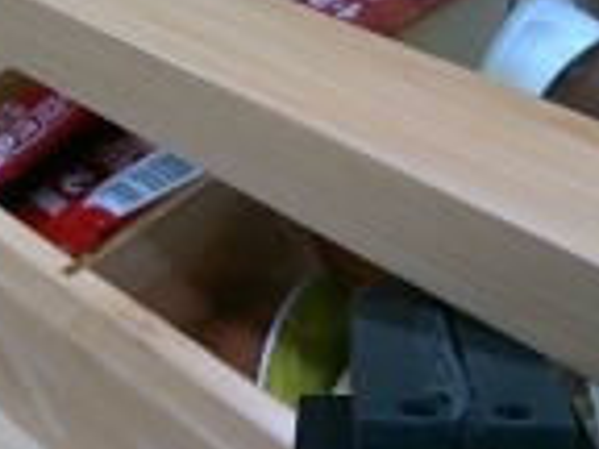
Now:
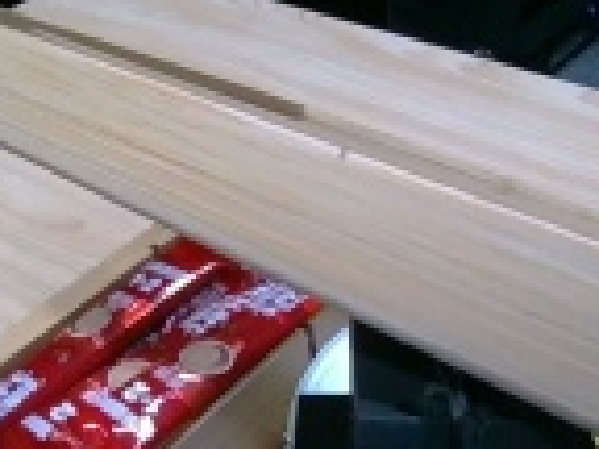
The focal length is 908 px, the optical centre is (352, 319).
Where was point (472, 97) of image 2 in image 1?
out of view
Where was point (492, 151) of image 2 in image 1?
out of view
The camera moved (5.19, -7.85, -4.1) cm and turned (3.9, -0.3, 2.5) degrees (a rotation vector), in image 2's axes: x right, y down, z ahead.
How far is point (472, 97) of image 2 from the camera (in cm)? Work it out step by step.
Same point in image 1: out of view, so can't triangulate
Estimated depth ≈ 49.7 cm
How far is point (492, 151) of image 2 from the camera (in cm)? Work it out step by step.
Same point in image 1: out of view, so can't triangulate
Estimated depth ≈ 45.7 cm
